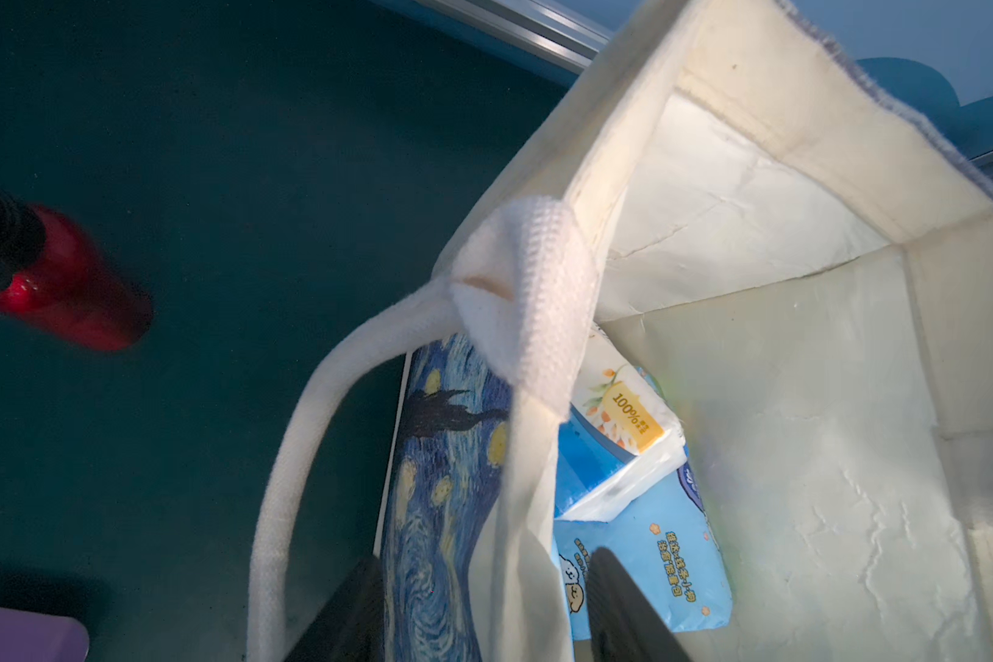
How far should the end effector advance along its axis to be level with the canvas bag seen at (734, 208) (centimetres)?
About 10 centimetres, forward only.
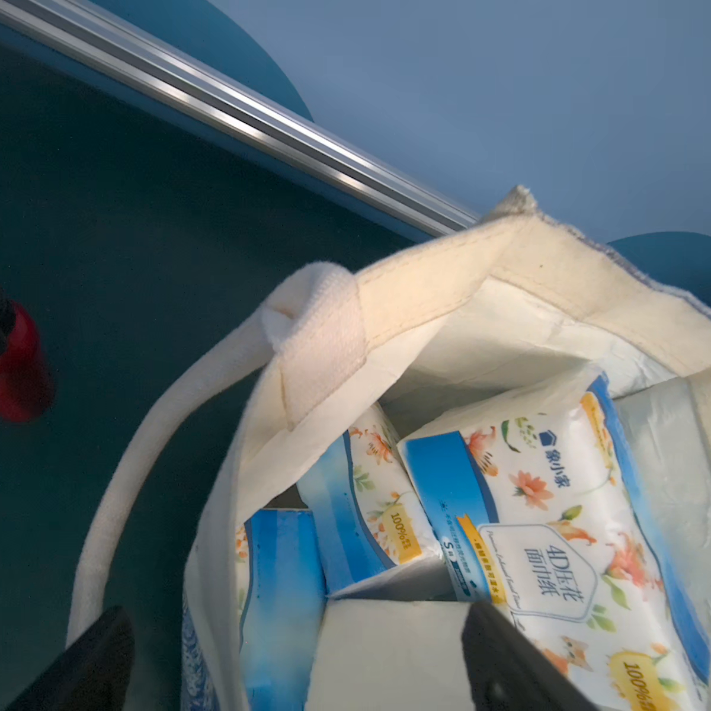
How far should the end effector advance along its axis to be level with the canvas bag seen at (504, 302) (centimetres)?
About 9 centimetres, forward only.
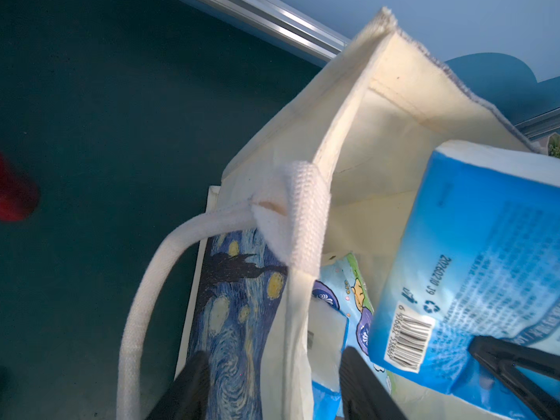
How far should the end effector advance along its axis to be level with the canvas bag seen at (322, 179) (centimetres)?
About 3 centimetres, forward only.
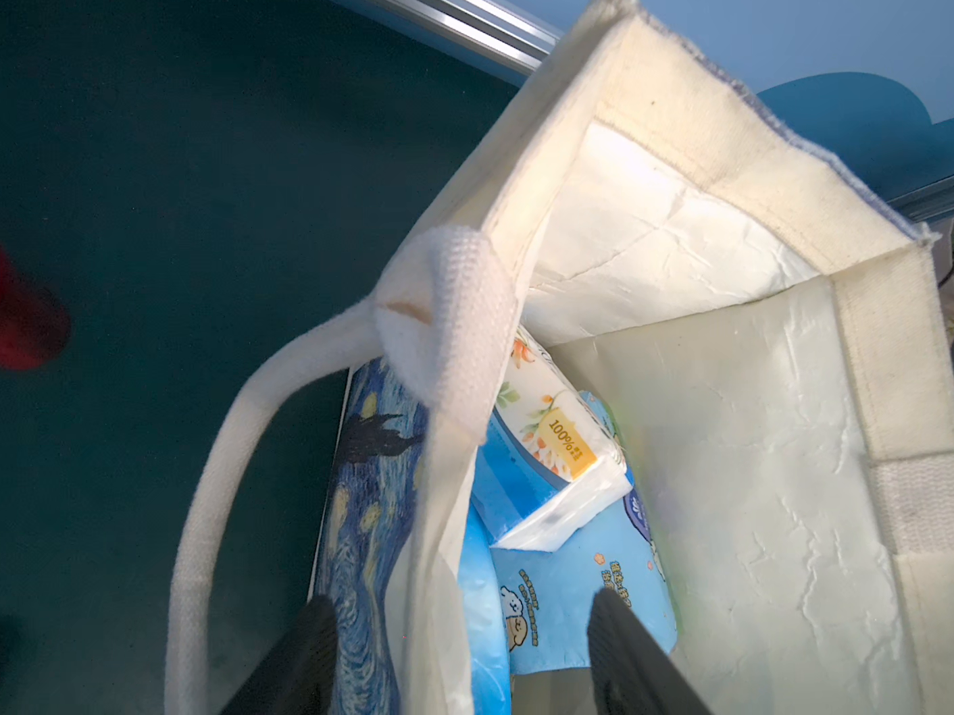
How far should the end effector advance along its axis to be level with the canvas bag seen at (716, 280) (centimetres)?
About 13 centimetres, forward only.
